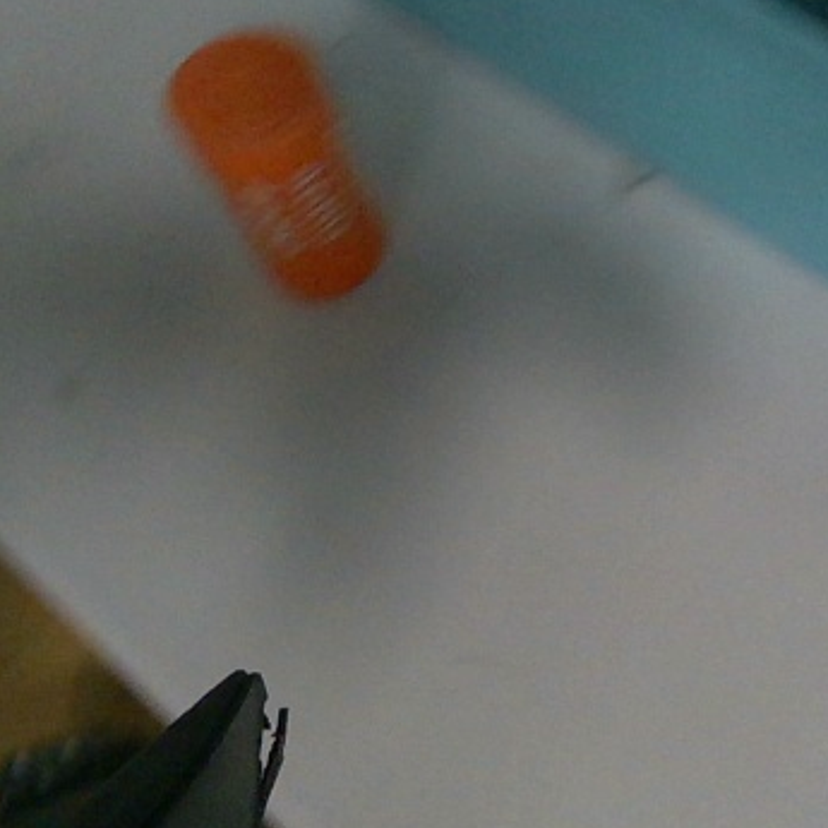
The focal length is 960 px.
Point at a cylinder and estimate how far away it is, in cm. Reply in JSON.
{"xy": [277, 166], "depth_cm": 28.3}
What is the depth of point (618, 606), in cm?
29.9
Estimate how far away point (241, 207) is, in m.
0.300
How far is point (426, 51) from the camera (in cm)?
39.7
